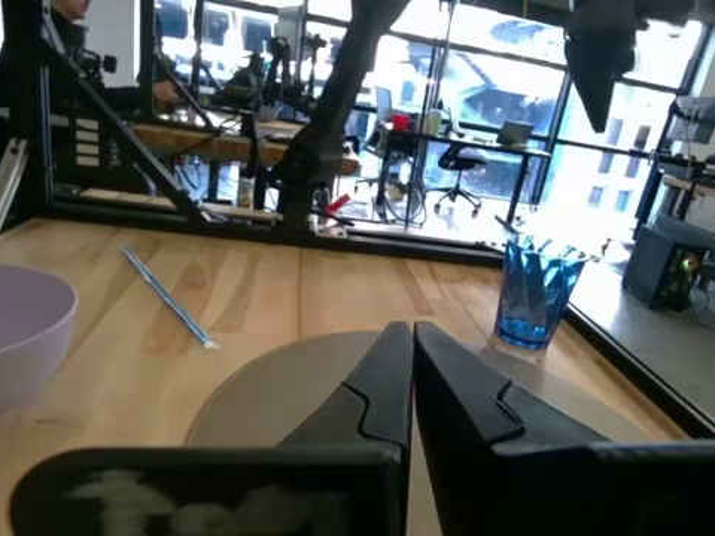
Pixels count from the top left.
What's the spatial distance between the spot at pixel x=712, y=353 and the spot at pixel x=626, y=213 (feet)? Roughly is fine. Format: JSON
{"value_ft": 7}

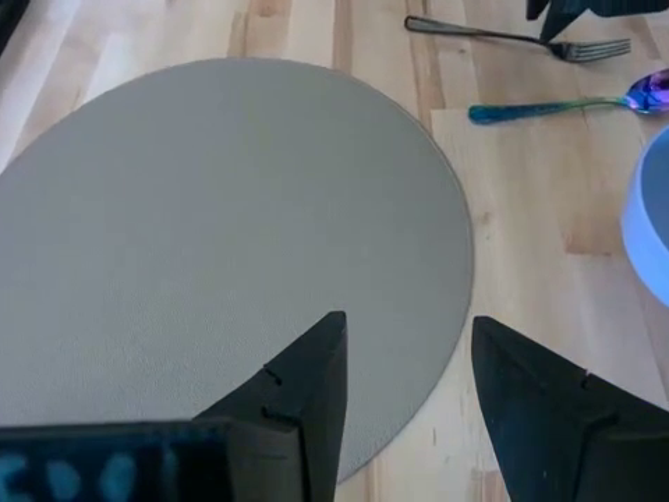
What's the spatial distance between the spot at pixel x=547, y=244 and the spot at pixel x=70, y=352 (feet)? Roughly is fine. Format: JSON
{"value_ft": 1}

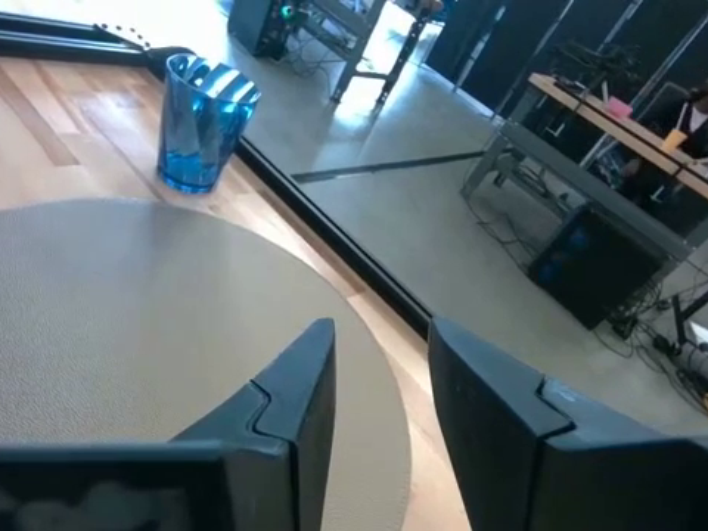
What's the spatial distance between the spot at pixel x=521, y=126 and the spot at pixel x=449, y=52 (feet)? Roughly is fine. Format: JSON
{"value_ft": 8}

